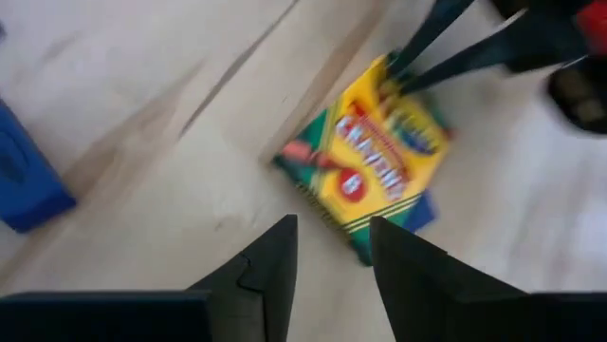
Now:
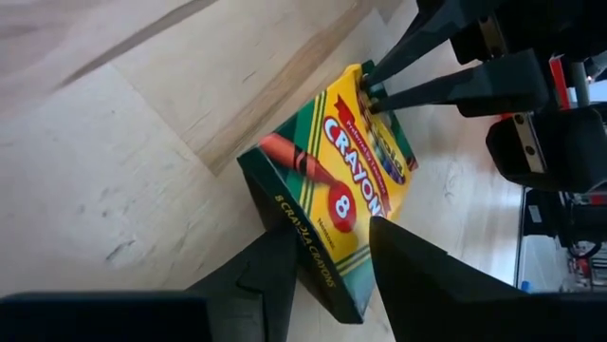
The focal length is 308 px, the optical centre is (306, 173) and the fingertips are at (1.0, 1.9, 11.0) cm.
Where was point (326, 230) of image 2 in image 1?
[337, 202]
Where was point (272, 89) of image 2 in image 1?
[306, 100]
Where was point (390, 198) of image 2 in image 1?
[411, 169]
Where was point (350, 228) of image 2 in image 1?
[359, 199]
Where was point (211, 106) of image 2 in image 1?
[264, 125]
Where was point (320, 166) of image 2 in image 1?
[331, 158]
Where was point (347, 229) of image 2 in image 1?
[356, 200]
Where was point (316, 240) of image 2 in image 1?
[327, 212]
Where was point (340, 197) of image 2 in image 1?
[349, 178]
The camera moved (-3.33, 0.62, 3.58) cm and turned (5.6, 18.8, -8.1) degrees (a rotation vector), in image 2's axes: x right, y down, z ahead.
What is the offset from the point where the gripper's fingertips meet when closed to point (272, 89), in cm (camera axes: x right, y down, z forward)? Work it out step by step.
In image 1: (306, 100)
Lens distortion: small
With the camera's turn undone = (306, 100) rotated by (-5.6, -18.8, 8.1) degrees = (211, 122)
Disparity in x = 211 − 272 = -61 px
Pixels from centre = 211 − 306 = -95 px
Depth = (focal length × move right − pixels from centre × move ahead) ÷ disparity = (308 × (-3.33) − (-95) × 3.58) ÷ (-61) = (-1025.64 − (-340.1)) ÷ (-61) = -685.54 ÷ (-61) = 11.2 cm
Right of the camera = (x − centre x) × depth ÷ focal length = (272 − 306) × 11.2 ÷ 308 = -1.2 cm
Down from the camera = (y − centre y) × depth ÷ focal length = (89 − 173) × 11.2 ÷ 308 = -3.1 cm
Offset = (right, down, depth) − fingertips = (-1.2, -3.1, 11.2) − (1.0, 1.9, 11.0) = (-2.2, -5.0, 0.2) cm
Would closing now pinch that exact spot? no
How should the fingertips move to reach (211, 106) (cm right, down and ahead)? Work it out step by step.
In image 1: (264, 125)
Lens distortion: small
With the camera's turn undone = (264, 125) rotated by (-5.6, -18.8, 8.1) degrees = (160, 139)
Disparity in x = 160 − 211 = -51 px
Pixels from centre = 160 − 306 = -146 px
Depth = (focal length × move right − pixels from centre × move ahead) ÷ disparity = (308 × (-3.33) − (-146) × 3.58) ÷ (-51) = (-1025.64 − (-522.68)) ÷ (-51) = -502.96 ÷ (-51) = 9.9 cm
Right of the camera = (x − centre x) × depth ÷ focal length = (211 − 306) × 9.9 ÷ 308 = -3.1 cm
Down from the camera = (y − centre y) × depth ÷ focal length = (106 − 173) × 9.9 ÷ 308 = -2.2 cm
Offset = (right, down, depth) − fingertips = (-3.1, -2.2, 9.9) − (1.0, 1.9, 11.0) = (-4.1, -4.1, -1.1) cm
Would closing now pinch that exact spot? no
